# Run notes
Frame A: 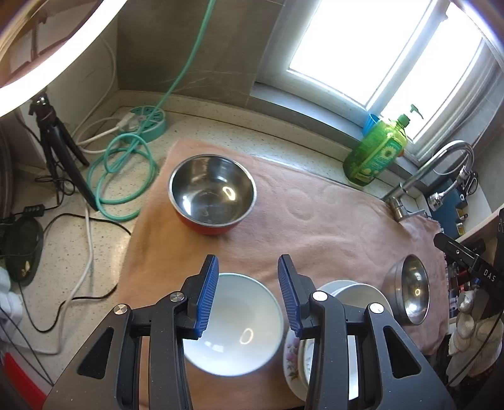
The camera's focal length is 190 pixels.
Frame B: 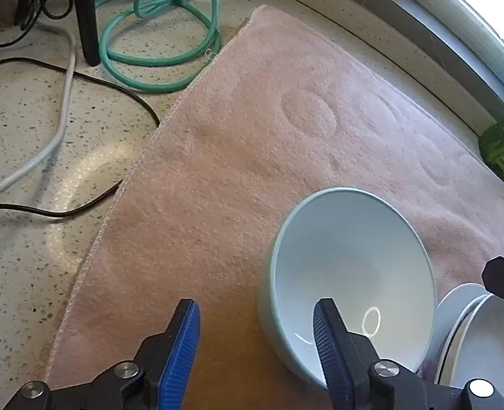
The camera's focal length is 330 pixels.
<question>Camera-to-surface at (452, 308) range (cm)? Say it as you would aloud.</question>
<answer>twenty-one centimetres</answer>
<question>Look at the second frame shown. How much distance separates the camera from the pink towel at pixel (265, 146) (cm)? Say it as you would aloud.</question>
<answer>twenty-three centimetres</answer>
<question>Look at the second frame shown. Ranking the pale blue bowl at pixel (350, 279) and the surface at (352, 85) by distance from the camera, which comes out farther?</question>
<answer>the surface at (352, 85)</answer>
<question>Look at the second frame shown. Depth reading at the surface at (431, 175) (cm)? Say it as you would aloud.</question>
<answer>thirty-one centimetres</answer>
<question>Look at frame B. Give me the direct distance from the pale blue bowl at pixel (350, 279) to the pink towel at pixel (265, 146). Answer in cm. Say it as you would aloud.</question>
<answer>eleven centimetres</answer>
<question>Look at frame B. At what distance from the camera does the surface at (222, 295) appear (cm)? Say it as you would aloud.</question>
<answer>eighteen centimetres</answer>
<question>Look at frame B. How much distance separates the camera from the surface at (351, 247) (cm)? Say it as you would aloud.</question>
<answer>eighteen centimetres</answer>
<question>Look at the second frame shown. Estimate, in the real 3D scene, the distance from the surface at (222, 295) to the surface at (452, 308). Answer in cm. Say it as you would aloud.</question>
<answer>eighteen centimetres</answer>
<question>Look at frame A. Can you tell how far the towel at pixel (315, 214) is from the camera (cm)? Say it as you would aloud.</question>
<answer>thirty-four centimetres</answer>
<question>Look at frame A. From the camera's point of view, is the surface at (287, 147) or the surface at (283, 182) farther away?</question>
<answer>the surface at (287, 147)</answer>
